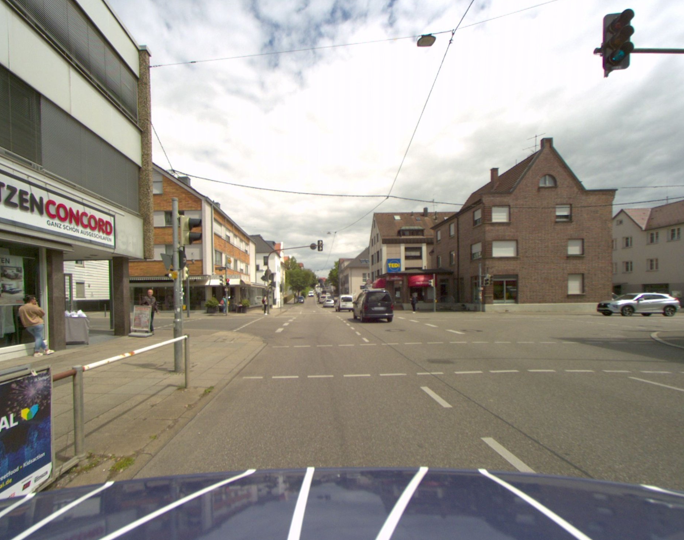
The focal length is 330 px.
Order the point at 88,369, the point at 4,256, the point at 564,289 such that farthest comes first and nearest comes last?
1. the point at 564,289
2. the point at 4,256
3. the point at 88,369

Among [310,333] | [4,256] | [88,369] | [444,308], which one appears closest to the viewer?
[88,369]

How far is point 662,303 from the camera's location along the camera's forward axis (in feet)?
81.3

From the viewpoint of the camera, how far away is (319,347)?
11.0 m

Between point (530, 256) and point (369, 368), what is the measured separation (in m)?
27.0

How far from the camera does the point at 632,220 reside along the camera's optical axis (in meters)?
38.6

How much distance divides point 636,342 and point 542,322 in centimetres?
793

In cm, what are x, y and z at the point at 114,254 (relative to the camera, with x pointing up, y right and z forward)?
(52, -744, 1034)

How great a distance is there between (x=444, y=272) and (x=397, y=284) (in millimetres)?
4882

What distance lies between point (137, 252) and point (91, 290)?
24238mm

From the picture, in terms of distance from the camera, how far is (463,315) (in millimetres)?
26046

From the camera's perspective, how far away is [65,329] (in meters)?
8.80

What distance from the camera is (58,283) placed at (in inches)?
326

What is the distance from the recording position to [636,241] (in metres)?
38.0

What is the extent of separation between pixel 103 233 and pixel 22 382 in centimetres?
542

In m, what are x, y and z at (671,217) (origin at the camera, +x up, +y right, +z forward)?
(4.75, 31.15, 35.76)

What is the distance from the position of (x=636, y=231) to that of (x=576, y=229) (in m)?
13.2

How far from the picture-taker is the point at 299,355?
9507 millimetres

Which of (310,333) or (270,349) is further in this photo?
(310,333)

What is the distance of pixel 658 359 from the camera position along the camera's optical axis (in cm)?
903

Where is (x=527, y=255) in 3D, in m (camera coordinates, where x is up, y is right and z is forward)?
(1.03, 15.29, 29.90)

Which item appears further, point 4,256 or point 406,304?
point 406,304

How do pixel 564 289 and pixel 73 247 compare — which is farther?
pixel 564 289
